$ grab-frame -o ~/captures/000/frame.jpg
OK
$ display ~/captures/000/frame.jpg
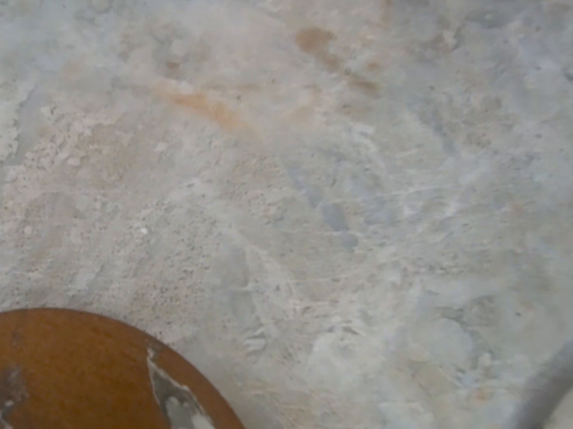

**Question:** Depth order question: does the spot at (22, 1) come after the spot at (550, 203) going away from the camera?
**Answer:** no

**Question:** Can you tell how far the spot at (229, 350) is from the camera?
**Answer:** 11.7 cm

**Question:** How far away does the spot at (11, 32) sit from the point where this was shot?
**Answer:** 13.0 cm

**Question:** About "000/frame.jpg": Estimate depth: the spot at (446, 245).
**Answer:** 14.6 cm

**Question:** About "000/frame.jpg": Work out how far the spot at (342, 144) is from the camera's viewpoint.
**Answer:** 14.9 cm

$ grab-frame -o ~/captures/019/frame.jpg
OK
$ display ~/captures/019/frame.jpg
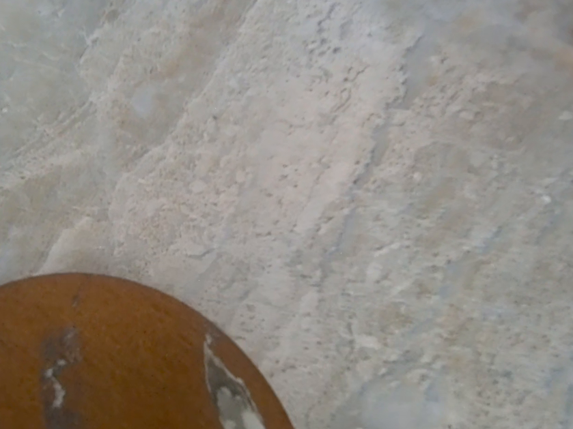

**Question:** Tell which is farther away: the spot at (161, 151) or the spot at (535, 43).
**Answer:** the spot at (535, 43)

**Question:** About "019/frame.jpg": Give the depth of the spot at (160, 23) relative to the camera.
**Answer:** 14.4 cm

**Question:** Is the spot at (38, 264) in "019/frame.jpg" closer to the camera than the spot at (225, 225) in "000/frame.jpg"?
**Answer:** yes

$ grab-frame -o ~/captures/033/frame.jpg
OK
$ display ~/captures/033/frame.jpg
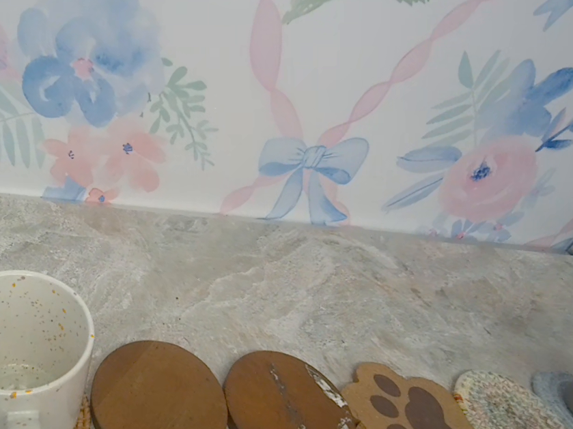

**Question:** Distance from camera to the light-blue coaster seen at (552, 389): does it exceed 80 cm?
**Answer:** no

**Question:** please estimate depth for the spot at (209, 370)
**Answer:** 37.6 cm

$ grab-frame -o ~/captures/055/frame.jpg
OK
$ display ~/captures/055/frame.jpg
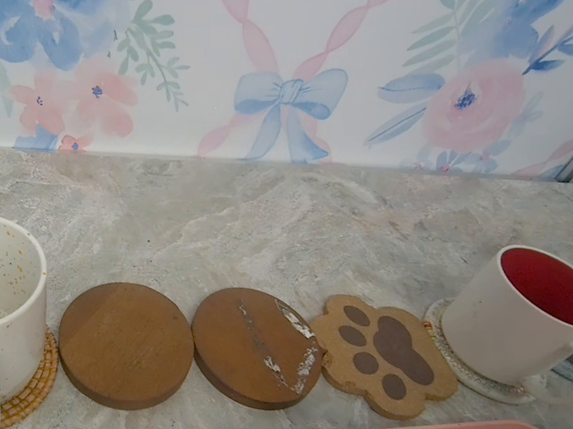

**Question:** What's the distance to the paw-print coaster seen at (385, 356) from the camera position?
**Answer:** 43.7 cm

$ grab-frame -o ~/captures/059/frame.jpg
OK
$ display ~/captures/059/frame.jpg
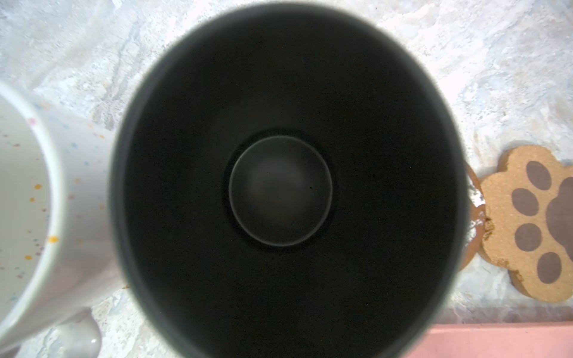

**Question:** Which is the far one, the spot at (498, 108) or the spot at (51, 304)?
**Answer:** the spot at (498, 108)

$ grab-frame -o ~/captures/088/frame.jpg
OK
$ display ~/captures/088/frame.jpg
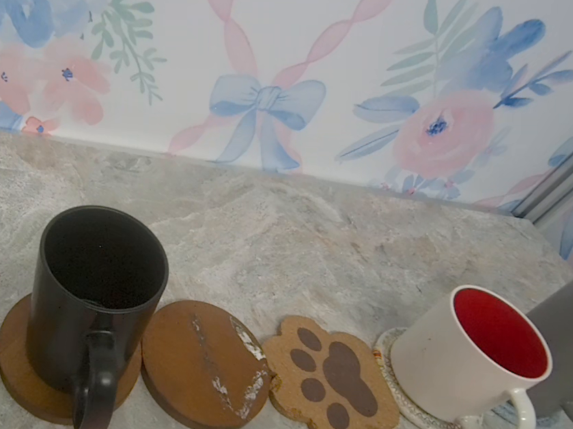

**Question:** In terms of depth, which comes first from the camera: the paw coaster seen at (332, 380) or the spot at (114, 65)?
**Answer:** the paw coaster seen at (332, 380)

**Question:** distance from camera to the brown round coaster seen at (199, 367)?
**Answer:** 35.0 cm

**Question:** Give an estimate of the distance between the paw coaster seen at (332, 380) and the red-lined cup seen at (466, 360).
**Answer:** 9.9 cm

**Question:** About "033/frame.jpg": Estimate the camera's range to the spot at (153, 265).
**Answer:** 46.3 cm

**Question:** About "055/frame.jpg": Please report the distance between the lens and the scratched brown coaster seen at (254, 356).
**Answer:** 37.2 cm

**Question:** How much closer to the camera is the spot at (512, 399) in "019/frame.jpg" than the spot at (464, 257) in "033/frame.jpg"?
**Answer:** 58.4 cm

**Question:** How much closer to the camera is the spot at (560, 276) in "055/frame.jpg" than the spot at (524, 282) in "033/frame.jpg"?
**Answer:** 22.8 cm

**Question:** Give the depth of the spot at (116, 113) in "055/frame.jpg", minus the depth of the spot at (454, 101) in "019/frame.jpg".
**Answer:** 37.3 cm

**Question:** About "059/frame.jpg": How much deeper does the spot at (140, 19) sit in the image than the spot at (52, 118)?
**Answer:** 10.8 cm

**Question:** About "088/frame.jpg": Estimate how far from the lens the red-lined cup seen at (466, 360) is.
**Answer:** 41.4 cm

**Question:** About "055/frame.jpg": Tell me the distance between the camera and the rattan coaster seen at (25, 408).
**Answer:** 26.6 cm

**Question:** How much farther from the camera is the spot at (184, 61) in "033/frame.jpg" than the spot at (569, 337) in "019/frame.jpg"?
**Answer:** 36.5 cm

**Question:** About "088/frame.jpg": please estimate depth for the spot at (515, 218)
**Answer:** 81.9 cm

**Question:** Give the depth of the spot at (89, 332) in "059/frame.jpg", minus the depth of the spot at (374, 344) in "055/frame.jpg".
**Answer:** -34.3 cm

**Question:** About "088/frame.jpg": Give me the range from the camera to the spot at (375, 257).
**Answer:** 58.3 cm

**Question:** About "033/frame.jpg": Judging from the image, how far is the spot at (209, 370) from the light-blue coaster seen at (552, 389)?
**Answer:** 35.5 cm

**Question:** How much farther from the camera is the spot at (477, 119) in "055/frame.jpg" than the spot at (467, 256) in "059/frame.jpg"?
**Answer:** 61.2 cm

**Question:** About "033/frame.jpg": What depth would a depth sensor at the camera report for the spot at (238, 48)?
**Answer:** 52.0 cm

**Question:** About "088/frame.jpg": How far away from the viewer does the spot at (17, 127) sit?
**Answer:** 47.1 cm

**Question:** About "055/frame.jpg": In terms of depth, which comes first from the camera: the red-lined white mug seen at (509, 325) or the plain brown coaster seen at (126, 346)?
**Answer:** the plain brown coaster

